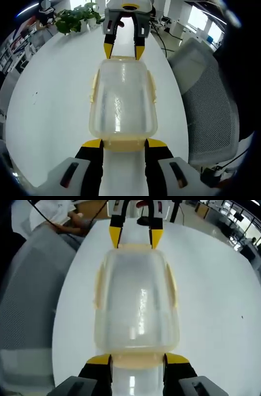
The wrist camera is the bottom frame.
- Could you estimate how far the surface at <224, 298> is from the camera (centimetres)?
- 23.1 cm.
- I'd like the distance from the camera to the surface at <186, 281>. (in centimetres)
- 24.9 cm.
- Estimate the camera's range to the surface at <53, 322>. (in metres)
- 0.226 m.
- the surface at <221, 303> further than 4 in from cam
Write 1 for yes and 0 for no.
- 1
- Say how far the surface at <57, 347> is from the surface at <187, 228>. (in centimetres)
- 73.4 cm.
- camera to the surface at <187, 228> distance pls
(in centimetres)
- 40.3 cm.
